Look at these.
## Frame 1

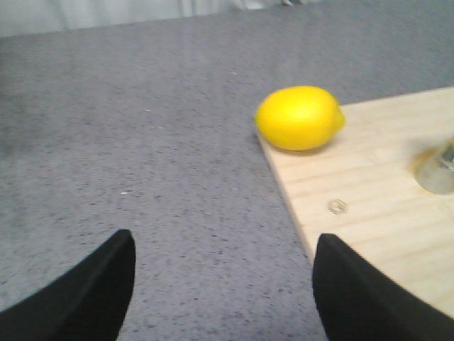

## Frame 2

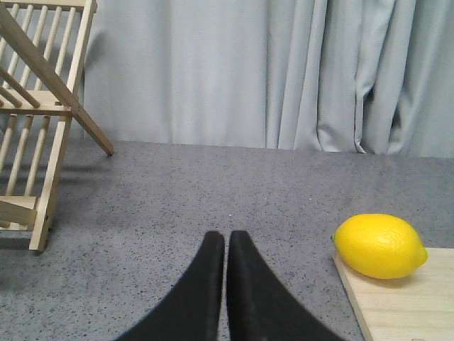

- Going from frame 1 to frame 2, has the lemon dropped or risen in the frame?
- Dropped.
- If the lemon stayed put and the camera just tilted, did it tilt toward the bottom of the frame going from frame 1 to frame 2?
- No.
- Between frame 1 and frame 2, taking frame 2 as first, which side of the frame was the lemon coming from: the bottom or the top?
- The bottom.
